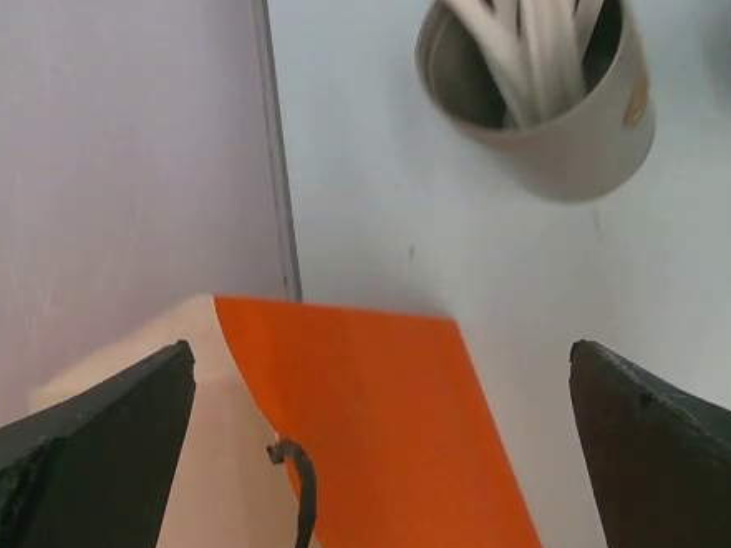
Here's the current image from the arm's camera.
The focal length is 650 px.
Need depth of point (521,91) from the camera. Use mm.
Maybe 378 millimetres.

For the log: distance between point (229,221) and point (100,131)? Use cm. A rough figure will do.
The distance is about 13 centimetres.

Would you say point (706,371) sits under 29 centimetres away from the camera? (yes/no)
no

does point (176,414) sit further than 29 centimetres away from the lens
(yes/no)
no

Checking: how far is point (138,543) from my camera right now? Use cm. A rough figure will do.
It's roughly 12 centimetres from the lens.

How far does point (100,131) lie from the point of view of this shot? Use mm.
It's about 454 millimetres away.

